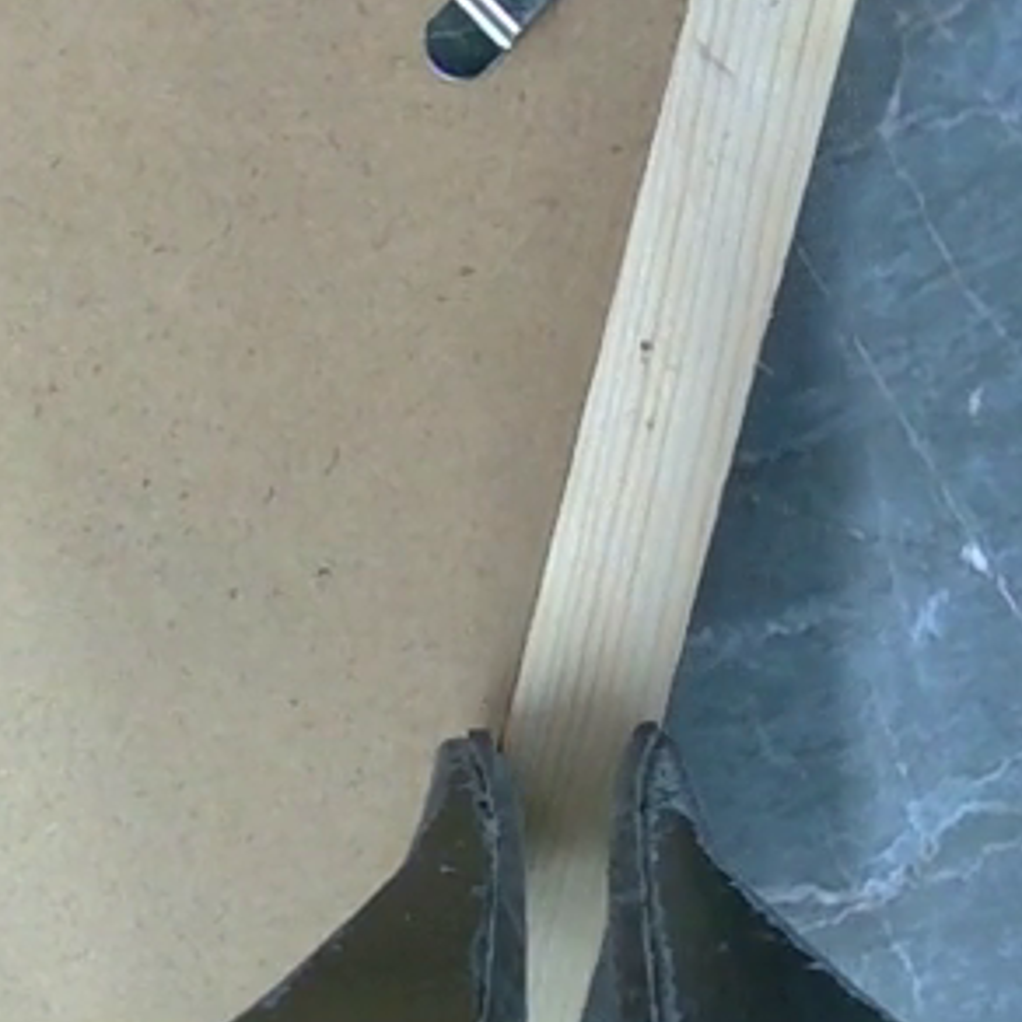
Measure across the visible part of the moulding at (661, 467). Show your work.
Real span ≈ 1.5 cm
Endpoints: (574, 445), (722, 484)
Span in the image = √((722 - 574)² + (484 - 445)²) = 153 px
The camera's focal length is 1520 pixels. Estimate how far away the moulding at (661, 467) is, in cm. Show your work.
Distance = focal length · real span / span in the image = 1520 · 1.5 / 153 = 14.9 cm
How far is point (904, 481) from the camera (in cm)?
16.3
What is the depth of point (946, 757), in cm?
16.8
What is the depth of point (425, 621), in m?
0.166
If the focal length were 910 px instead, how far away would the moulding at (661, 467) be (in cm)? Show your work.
Distance = focal length · real span / span in the image = 910 · 1.5 / 153 = 8.9 cm
